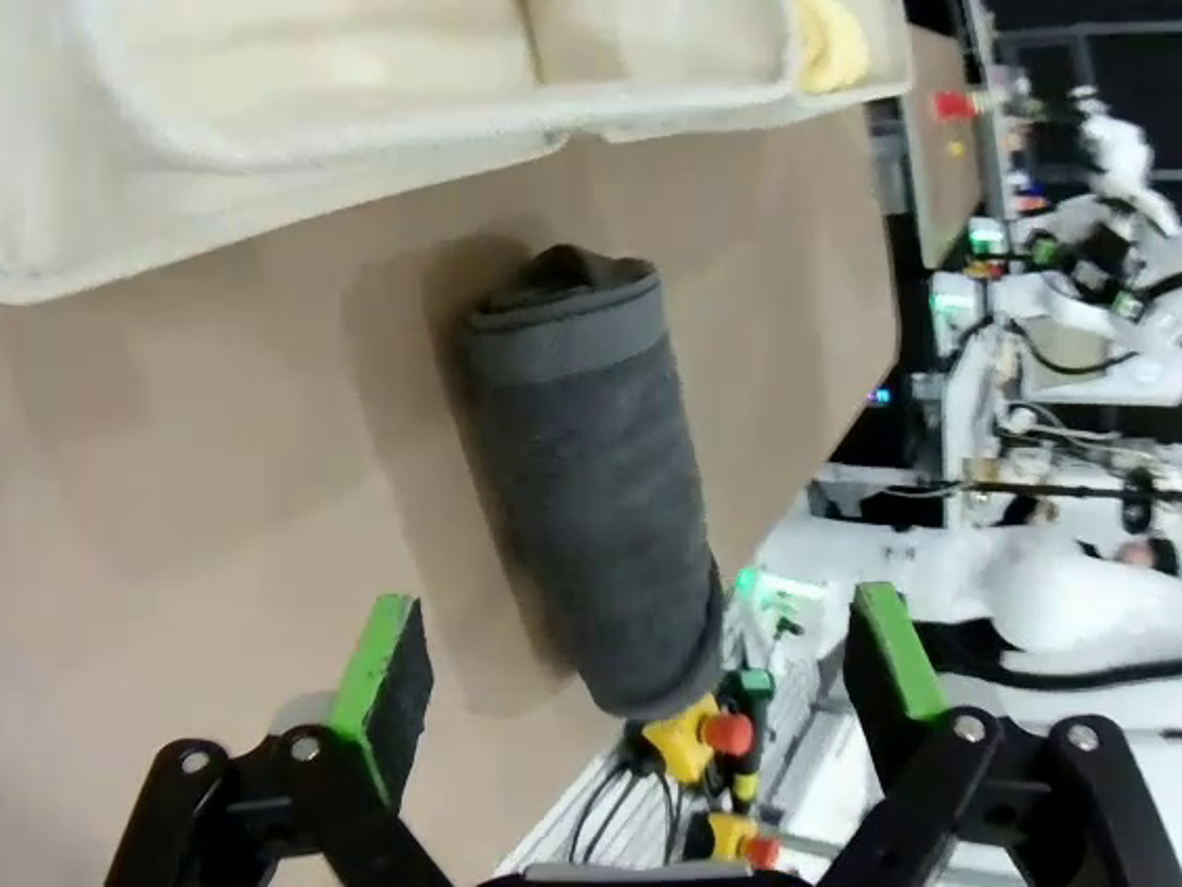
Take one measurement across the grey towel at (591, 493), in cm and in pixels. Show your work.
True size ≈ 22.0 cm
Opposite edges: (543, 252), (636, 718)
Size in the image = sqrt((636 - 543)^2 + (718 - 252)^2) = 475 px
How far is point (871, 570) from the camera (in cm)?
82.0
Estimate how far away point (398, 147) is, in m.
0.13
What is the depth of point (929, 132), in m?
1.71
